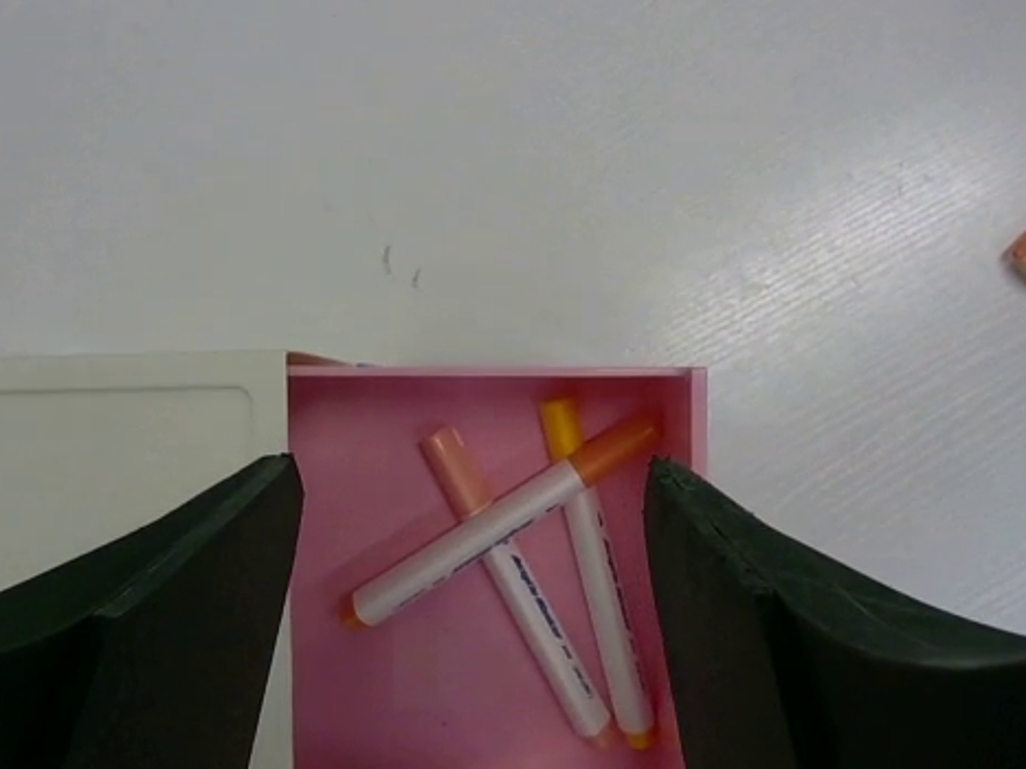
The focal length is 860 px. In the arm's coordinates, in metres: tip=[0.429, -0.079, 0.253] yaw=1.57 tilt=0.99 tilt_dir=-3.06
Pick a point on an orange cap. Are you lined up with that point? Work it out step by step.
Orange cap: at (447, 455)
Where the gripper would land, going straight down: (533, 470)
Offset right in the picture ≈ -0.029 m
Offset up in the picture ≈ 0.005 m
Picture right, in the arm's axes = (cos(yaw), sin(yaw)) = (cos(1.57), sin(1.57)) = (0.001, 1.000)
Picture up, in the arm's axes = (-sin(yaw), cos(yaw)) = (-1.000, 0.001)
Move = offset right × picture right + offset up × picture up = -0.029 × (0.001, 1.000) + 0.005 × (-1.000, 0.001) = (-0.005, -0.029) m
Goal = tip + move = (0.429, -0.079) + (-0.005, -0.029) = (0.424, -0.108) m
Distance to move = √((-0.005)² + (-0.029)²) = 0.029 m
Lined up (within 0.02 m)? 0.029 ≥ 0.02, so no
